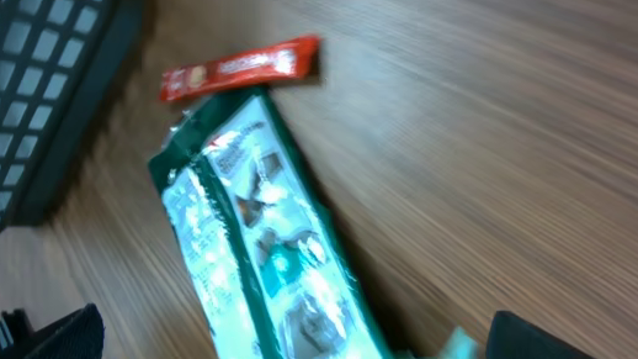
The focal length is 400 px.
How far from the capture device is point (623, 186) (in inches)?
7.60

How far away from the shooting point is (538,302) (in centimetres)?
20.5

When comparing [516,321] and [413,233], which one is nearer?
[516,321]

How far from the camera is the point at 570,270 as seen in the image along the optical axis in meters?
0.200

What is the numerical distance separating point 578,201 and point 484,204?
42mm

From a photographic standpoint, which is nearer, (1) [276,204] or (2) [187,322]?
(1) [276,204]

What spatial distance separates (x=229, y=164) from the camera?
0.287m

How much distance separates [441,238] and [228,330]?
158 mm

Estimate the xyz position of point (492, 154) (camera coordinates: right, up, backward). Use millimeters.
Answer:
(94, 13, -222)

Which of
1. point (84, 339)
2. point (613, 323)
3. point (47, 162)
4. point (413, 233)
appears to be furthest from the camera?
point (47, 162)

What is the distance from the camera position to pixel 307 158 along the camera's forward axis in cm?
27.7

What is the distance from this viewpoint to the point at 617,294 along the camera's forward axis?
19.1cm

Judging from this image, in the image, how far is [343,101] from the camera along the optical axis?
26.8 cm

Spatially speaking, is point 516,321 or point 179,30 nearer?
point 516,321

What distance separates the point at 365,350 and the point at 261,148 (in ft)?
0.465

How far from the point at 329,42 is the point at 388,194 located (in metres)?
0.113

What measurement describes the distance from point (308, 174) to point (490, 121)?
0.117 meters

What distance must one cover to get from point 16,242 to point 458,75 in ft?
1.735

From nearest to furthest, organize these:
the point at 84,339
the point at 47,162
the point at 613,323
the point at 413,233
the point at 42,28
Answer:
the point at 84,339
the point at 613,323
the point at 413,233
the point at 42,28
the point at 47,162

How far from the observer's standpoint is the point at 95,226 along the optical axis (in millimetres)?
390

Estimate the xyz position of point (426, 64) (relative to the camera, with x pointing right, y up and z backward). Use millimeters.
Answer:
(64, 69, -243)

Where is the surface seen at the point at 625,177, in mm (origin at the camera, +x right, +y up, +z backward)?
(143, 1, -193)

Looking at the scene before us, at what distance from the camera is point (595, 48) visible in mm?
203
